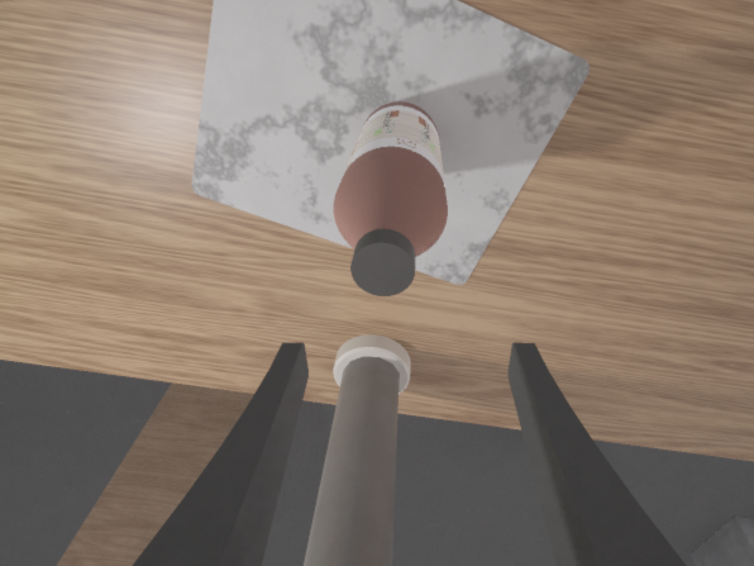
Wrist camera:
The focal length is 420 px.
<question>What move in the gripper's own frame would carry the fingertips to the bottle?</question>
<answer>Left 0.8 cm, up 1.3 cm and forward 10.3 cm.</answer>
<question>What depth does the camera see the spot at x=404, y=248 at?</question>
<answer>18.9 cm.</answer>
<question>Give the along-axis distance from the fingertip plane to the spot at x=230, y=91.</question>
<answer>26.5 cm.</answer>
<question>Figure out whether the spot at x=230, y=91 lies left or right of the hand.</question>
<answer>Left.</answer>
